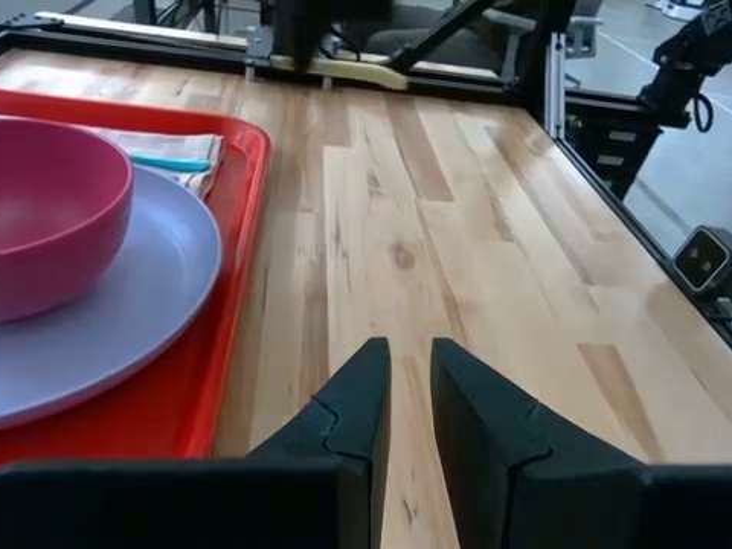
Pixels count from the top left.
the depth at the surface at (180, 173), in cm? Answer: 44.9 cm
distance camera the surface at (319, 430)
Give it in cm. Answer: 6.6 cm
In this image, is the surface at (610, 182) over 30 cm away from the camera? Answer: yes
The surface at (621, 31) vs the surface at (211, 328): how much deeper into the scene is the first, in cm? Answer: 382.4 cm
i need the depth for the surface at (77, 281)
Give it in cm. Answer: 27.1 cm
